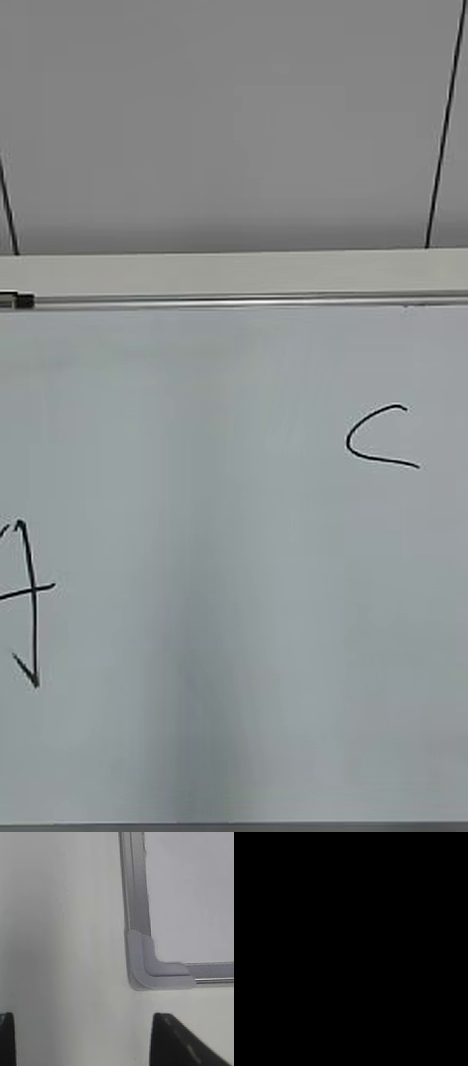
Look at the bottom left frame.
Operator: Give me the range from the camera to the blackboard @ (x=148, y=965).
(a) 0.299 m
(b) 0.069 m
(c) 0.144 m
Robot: (a)
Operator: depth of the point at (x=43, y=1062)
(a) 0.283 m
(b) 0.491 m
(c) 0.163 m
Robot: (a)
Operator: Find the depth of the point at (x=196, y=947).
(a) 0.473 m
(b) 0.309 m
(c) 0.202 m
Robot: (b)
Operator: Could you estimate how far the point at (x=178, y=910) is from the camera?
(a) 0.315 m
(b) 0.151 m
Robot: (a)
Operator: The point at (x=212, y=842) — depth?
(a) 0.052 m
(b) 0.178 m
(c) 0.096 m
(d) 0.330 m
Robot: (d)
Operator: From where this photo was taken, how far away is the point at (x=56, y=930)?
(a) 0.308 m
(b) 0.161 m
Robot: (a)
